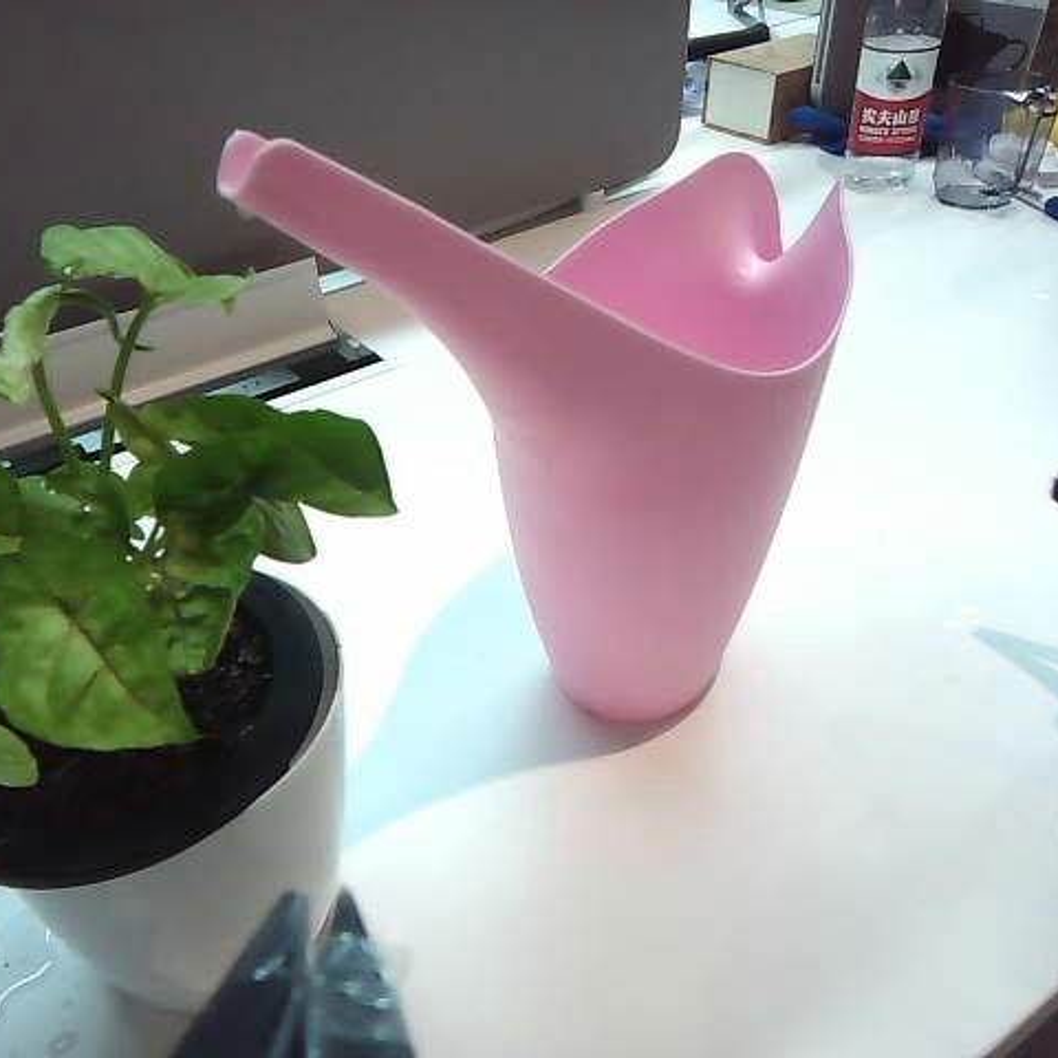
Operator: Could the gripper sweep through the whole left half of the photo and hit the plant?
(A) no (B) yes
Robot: (B) yes
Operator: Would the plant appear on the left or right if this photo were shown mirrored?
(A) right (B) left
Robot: (A) right
